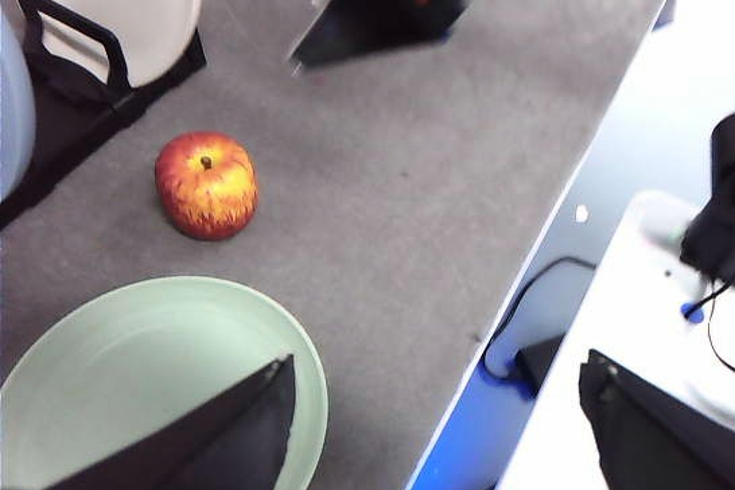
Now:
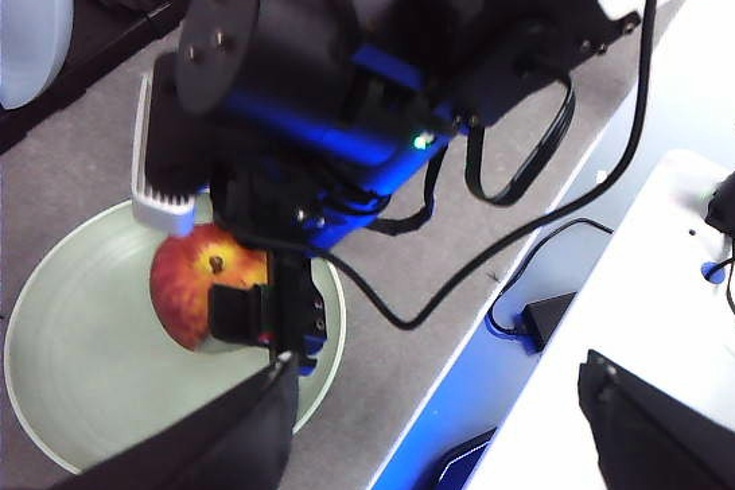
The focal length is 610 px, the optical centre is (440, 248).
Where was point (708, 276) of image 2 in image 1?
[688, 315]
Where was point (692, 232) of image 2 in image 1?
[668, 273]
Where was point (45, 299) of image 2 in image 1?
[20, 405]
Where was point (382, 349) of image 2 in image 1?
[369, 423]
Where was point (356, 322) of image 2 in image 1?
[340, 397]
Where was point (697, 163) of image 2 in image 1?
[666, 204]
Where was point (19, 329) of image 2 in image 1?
out of view
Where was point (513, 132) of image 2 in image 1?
[483, 189]
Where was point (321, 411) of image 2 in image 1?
out of view
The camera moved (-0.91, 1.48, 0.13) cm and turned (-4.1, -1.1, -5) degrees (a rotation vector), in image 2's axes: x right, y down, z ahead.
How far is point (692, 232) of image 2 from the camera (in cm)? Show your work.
Match in image 1: (668, 273)
Lens distortion: small
Without the rotation = (668, 273) rotated by (4.1, 1.1, 5) degrees = (680, 250)
Disparity in y = 250 - 232 = 18 px
Pixels from centre = 250 - 248 = 2 px
Depth = (focal length * move down - pixels from centre * move ahead) / disparity = (610 * 1.48 - 2 * 0.13) / 18 = (902.8 - 0.26) / 18 = 902.54 / 18 = 50.1 cm
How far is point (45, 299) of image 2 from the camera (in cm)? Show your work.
Match in image 1: (20, 405)
Lens distortion: small
Without the rotation = (20, 405) rotated by (4.1, 1.1, 5) degrees = (33, 322)
Disparity in y = 322 - 299 = 23 px
Pixels from centre = 322 - 248 = 74 px
Depth = (focal length * move down - pixels from centre * move ahead) / disparity = (610 * 1.48 - 74 * 0.13) / 23 = (902.8 - 9.62) / 23 = 893.18 / 23 = 38.8 cm
